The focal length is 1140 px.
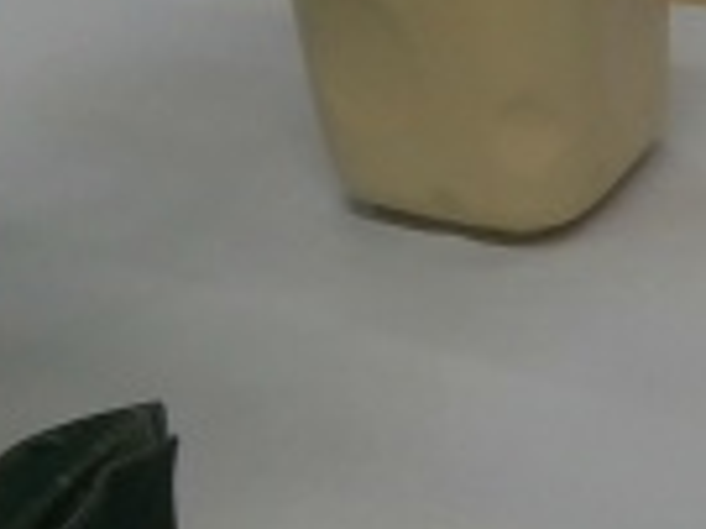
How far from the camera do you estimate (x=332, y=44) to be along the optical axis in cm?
30.2

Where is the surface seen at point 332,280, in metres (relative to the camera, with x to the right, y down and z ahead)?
(-0.004, 0.005, 0.308)

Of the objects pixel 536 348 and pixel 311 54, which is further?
pixel 311 54

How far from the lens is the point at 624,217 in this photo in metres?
0.31

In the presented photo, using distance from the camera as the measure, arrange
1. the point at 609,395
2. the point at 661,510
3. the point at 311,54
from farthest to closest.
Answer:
1. the point at 311,54
2. the point at 609,395
3. the point at 661,510

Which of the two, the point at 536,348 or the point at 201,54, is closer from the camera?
the point at 536,348

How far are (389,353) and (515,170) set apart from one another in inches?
2.26

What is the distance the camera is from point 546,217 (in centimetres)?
29.7

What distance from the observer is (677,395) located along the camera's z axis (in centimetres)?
24.1

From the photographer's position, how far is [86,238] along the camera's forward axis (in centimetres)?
35.4

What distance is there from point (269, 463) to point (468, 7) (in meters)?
0.11

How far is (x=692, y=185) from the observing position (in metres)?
0.32

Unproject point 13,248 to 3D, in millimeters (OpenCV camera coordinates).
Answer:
(-98, -3, 355)

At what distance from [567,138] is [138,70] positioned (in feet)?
0.75

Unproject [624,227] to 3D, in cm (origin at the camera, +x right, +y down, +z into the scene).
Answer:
(7.4, -1.0, 30.5)

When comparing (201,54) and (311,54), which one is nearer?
(311,54)

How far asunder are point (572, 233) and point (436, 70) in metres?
0.06

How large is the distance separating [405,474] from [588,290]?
0.253 feet

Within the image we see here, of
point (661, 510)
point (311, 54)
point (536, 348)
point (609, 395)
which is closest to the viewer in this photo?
point (661, 510)

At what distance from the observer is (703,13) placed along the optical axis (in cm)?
43.0

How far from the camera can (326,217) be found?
340 mm

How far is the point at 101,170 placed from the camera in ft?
1.29

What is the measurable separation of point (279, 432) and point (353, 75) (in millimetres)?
99
